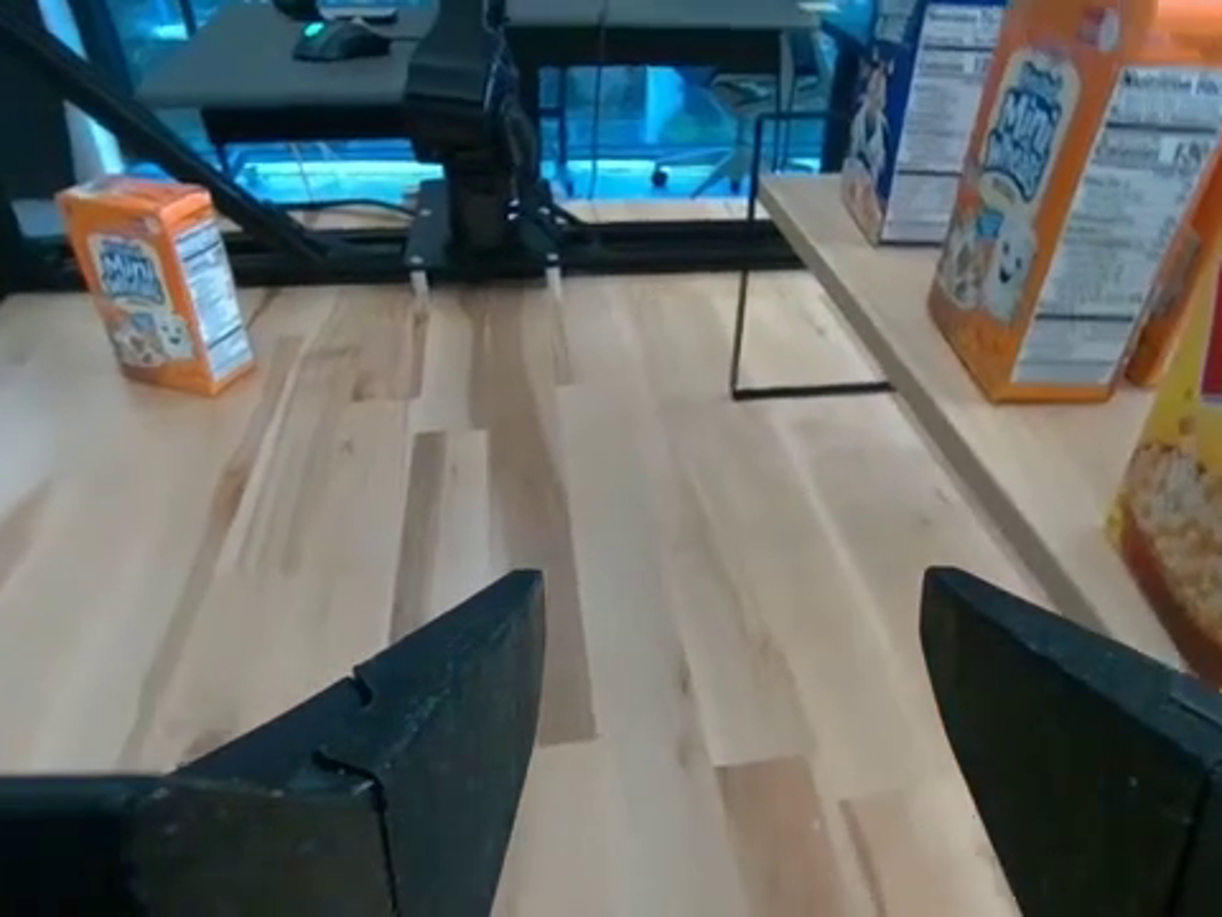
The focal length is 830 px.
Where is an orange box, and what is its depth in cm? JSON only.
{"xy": [143, 227], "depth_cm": 46.4}
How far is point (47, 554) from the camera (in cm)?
40.6
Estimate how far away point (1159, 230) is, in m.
0.24
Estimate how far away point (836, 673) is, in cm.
36.8
